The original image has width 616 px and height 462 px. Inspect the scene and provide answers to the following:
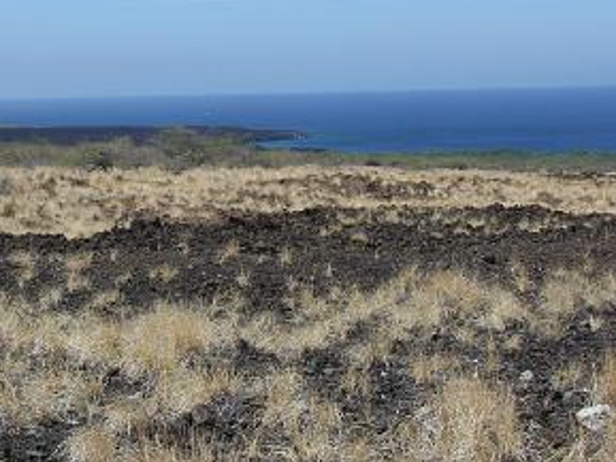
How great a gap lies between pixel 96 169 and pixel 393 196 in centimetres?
1526

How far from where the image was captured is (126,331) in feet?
39.0

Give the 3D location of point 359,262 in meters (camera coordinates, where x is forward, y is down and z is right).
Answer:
(18.91, 0.55, 0.87)

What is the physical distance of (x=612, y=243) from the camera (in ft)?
74.1

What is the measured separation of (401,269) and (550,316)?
412cm

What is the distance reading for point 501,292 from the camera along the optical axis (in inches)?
608

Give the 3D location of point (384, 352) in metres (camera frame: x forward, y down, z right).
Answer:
(11.27, 1.25, 0.77)

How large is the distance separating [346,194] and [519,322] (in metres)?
22.6

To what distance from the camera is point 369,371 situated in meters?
10.2

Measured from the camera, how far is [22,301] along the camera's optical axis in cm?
1412

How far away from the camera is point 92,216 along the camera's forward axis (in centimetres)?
2697

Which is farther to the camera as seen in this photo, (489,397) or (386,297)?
(386,297)

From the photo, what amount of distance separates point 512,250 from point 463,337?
8595mm

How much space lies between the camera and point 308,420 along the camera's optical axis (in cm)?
817

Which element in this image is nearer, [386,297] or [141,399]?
[141,399]

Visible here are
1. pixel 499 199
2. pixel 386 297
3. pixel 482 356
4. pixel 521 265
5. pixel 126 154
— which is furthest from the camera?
pixel 126 154

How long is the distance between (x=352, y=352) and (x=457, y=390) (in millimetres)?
2710

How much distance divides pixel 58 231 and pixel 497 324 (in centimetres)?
1361

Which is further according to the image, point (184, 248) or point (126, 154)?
point (126, 154)

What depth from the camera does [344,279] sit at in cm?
1682

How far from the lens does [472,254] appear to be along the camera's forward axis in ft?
65.7

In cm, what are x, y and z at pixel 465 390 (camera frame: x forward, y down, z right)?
(833, 120, 117)

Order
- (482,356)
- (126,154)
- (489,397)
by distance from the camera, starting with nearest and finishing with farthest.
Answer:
1. (489,397)
2. (482,356)
3. (126,154)
